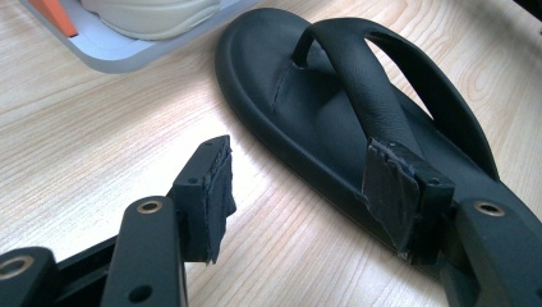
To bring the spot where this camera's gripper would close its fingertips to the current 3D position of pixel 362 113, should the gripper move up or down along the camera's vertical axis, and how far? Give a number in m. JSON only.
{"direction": "up", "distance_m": 0.025}

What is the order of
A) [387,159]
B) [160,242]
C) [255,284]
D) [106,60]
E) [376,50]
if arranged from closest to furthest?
[160,242] < [387,159] < [255,284] < [106,60] < [376,50]

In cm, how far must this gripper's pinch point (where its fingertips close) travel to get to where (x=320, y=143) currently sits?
7.0

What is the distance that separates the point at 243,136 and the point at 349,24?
3.84 inches

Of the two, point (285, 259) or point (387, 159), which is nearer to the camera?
point (387, 159)

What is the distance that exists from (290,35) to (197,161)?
16.7cm

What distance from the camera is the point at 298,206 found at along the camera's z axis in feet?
0.57

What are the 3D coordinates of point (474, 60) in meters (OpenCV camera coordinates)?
(0.229, -0.104, 0.309)

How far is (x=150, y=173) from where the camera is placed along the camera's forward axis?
159 mm

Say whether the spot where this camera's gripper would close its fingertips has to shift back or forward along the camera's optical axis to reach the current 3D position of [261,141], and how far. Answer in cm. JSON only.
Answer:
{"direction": "forward", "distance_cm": 6.6}

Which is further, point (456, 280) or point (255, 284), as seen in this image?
point (255, 284)

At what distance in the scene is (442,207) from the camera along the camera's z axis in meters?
0.07

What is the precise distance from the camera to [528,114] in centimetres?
29.2

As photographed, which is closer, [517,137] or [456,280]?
[456,280]

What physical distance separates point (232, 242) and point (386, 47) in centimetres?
16.1

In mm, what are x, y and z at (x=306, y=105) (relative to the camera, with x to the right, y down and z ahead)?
(24, -33, 193)

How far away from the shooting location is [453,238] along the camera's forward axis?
6.8cm

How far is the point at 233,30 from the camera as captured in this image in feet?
0.65

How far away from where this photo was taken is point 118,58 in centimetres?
17.3

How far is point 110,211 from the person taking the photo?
14.4cm

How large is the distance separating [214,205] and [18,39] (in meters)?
0.19

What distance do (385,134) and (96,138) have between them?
16.3 cm

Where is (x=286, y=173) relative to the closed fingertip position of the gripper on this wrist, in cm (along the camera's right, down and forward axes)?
(0.1, 1.1, 7.1)

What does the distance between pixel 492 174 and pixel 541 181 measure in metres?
0.10

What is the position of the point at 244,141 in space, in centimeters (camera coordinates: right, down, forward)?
(-1.7, -0.8, 18.4)

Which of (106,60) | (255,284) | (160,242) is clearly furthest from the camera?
(106,60)

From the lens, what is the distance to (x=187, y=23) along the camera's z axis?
18.1 centimetres
